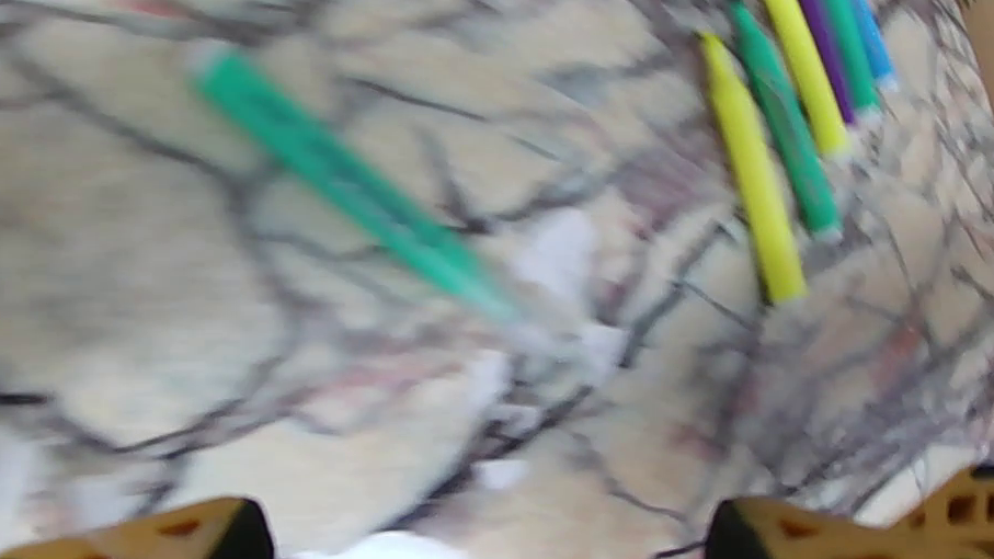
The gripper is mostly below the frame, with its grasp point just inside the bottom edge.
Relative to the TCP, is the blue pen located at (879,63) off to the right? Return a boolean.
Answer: true
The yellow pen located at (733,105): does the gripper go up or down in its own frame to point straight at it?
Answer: down
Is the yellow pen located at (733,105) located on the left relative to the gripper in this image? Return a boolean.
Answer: false
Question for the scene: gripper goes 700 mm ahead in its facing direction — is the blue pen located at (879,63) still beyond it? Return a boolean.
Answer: false
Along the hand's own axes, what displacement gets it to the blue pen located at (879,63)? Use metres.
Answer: right by 0.242, down by 0.031 and forward by 0.291
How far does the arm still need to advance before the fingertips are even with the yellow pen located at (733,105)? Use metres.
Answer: 0.207
